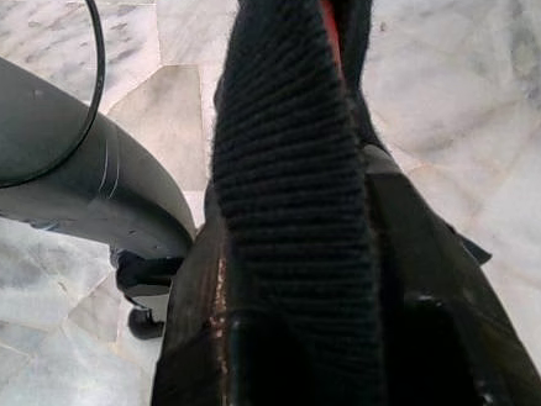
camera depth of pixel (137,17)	117.6 cm.
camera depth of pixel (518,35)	120.8 cm.
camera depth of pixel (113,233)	40.4 cm.
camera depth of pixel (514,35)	120.8 cm.
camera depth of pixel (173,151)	100.8 cm.
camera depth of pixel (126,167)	36.4 cm.
